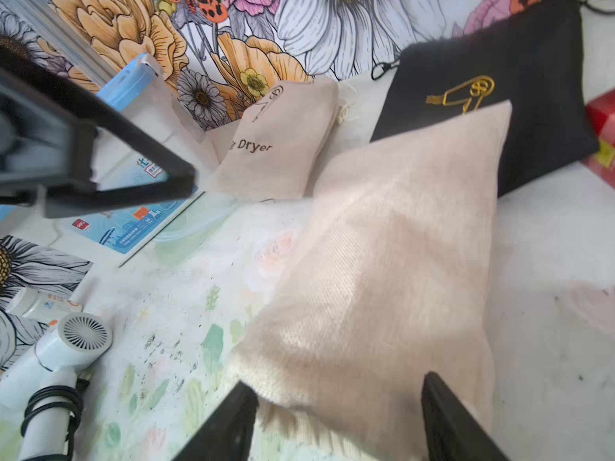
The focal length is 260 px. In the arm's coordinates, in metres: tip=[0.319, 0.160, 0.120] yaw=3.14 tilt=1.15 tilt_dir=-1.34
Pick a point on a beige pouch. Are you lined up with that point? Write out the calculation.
Beige pouch: pixel (284, 126)
Where the gripper would land if it went straight down: (415, 412)
Offset right in the picture: about -0.105 m
Offset up in the picture: about 0.296 m
Picture right, in the arm's axes = (cos(yaw), sin(yaw)) = (cos(3.14), sin(3.14)) = (-1.000, 0.002)
Picture up, in the arm's axes = (-sin(yaw), cos(yaw)) = (-0.002, -1.000)
Move = offset right * picture right + offset up * picture up = -0.105 * (-1.000, 0.002) + 0.296 * (-0.002, -1.000) = (0.104, -0.296) m
New position = tip + move = (0.319, 0.160) + (0.104, -0.296) = (0.423, -0.136) m
Length of the move = sqrt(0.104^2 + (-0.296)^2) = 0.314 m
Lined up (within 0.02 m)? 0.314 >= 0.02, so no
